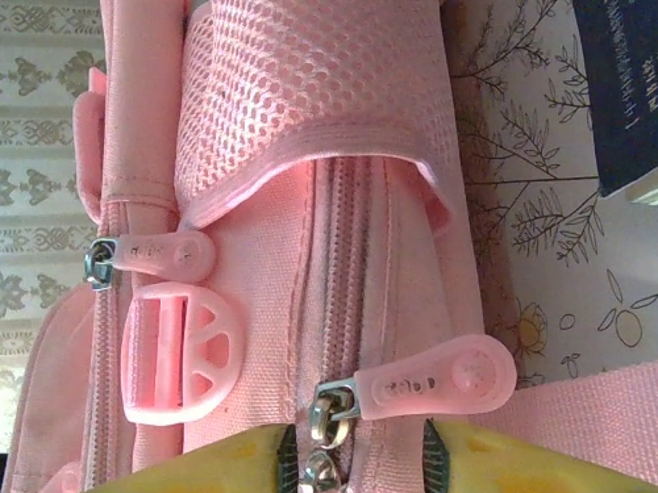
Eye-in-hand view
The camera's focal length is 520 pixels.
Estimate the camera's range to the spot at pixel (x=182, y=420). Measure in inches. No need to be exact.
5 in.
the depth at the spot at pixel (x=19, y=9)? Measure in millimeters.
665 mm.
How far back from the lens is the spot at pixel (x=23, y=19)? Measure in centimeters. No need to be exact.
67 cm.
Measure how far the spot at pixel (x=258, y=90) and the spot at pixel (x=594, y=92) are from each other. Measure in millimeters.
76 mm.
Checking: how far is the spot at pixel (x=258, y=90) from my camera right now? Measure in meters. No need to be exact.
0.12 m.
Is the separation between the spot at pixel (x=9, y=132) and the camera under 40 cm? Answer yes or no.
No.
